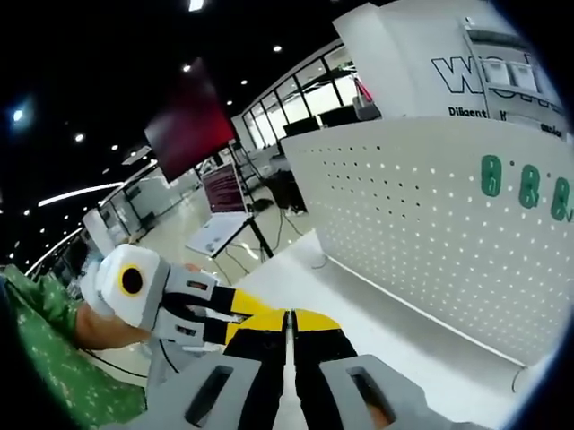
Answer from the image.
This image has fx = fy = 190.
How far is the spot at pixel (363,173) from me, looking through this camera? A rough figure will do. 0.28 metres.
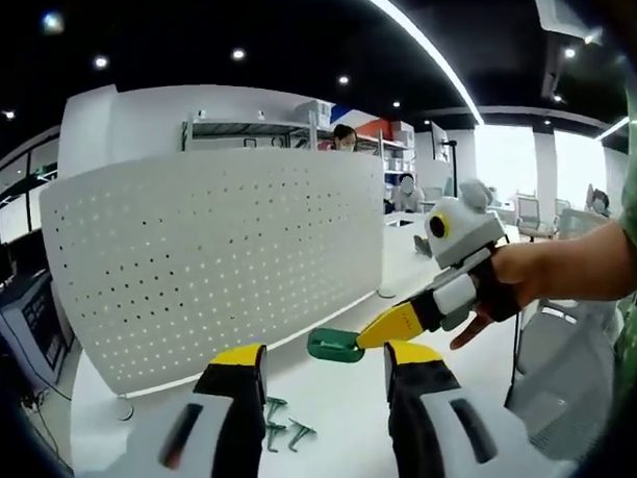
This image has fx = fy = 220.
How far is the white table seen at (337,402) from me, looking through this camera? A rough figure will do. 0.27 metres.
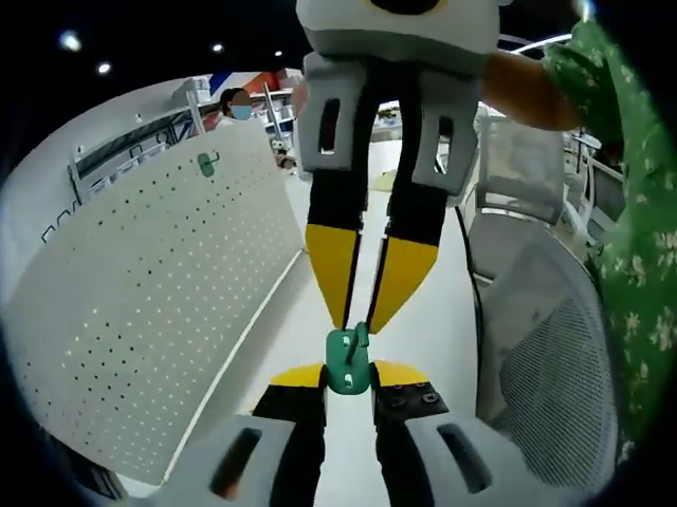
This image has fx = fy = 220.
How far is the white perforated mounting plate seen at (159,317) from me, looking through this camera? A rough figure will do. 0.24 metres.
